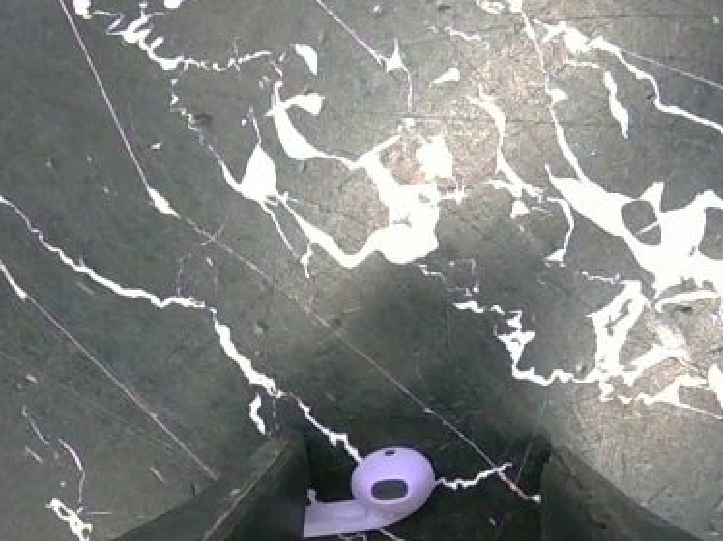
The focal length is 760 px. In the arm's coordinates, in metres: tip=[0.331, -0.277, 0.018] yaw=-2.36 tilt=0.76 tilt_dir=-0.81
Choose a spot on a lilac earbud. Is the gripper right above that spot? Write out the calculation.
Lilac earbud: pixel (393, 480)
Spot straight below the gripper: (419, 460)
Gap right in the picture ≈ -0.005 m
Gap up in the picture ≈ -0.001 m
Picture right, in the arm's axes = (cos(yaw), sin(yaw)) = (cos(-2.36), sin(-2.36)) = (-0.710, -0.704)
Picture up, in the arm's axes = (-sin(yaw), cos(yaw)) = (0.704, -0.710)
Move = gap right × picture right + gap up × picture up = -0.005 × (-0.710, -0.704) + (-0.001) × (0.704, -0.710) = (0.003, 0.004) m
New position = tip + move = (0.331, -0.277) + (0.003, 0.004) = (0.334, -0.273) m
Length of the move = √(0.003² + 0.004²) = 0.005 m
Lined up (within 0.02 m)? 0.005 < 0.02, so yes
